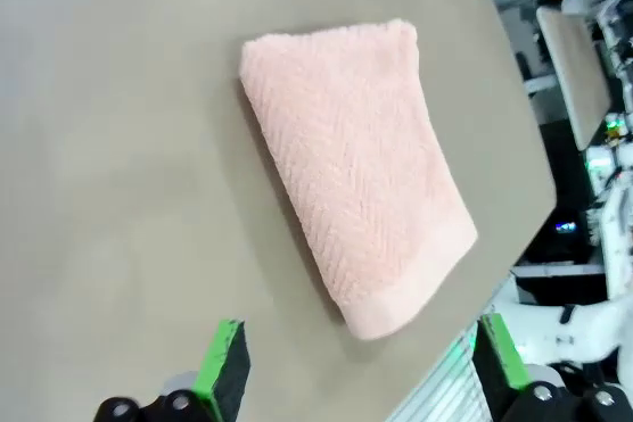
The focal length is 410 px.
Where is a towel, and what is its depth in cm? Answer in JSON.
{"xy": [358, 167], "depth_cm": 34.1}
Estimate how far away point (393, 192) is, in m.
0.362
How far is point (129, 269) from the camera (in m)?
0.246
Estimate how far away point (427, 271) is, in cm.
37.4
